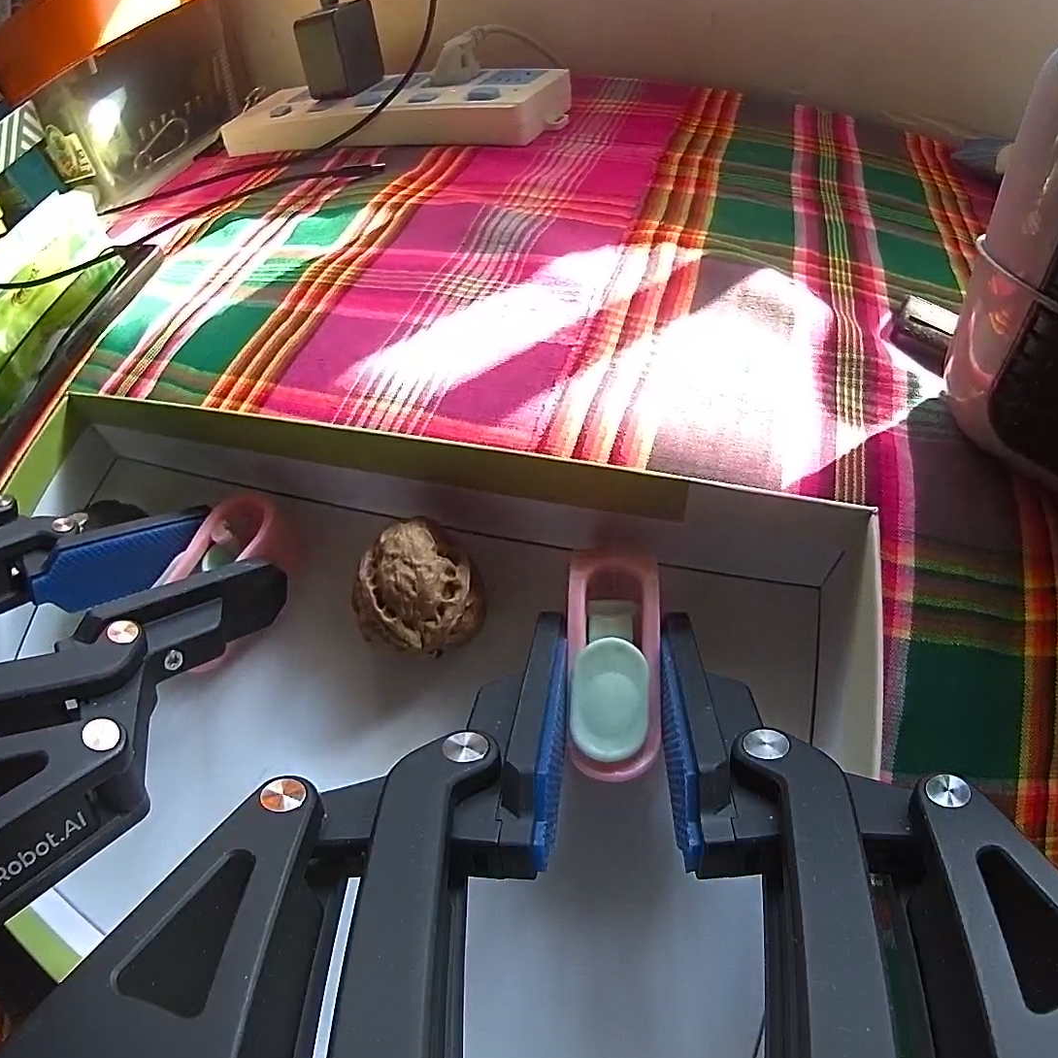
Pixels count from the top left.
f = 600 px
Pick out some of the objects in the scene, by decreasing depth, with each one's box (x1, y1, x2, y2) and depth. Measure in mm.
white power strip: [221, 68, 571, 156], 266 mm
brown walnut: [352, 518, 485, 656], 111 mm

